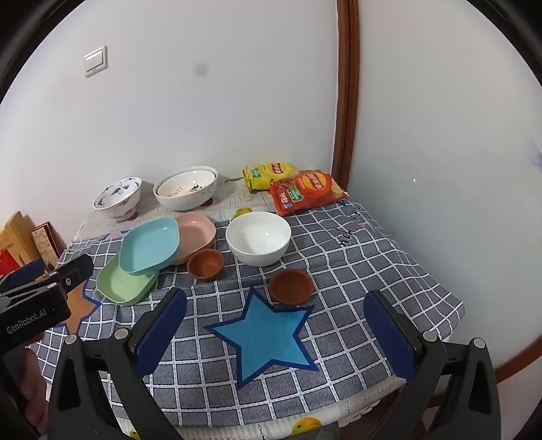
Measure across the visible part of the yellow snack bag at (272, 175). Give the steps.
Physical size ≈ 16.9 cm
Edge pixels: (244, 180), (298, 171)
Size in the image = sqrt((298 - 244)^2 + (180 - 171)^2) = 55 px
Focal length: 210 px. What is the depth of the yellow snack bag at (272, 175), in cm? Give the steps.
Distance = focal length * physical size / size in the image = 210 * 16.9 / 55 = 64.5 cm
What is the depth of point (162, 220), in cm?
41.5
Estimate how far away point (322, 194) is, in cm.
52.4
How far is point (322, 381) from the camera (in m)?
0.229
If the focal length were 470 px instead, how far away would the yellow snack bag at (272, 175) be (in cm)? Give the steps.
Distance = focal length * physical size / size in the image = 470 * 16.9 / 55 = 144.4 cm
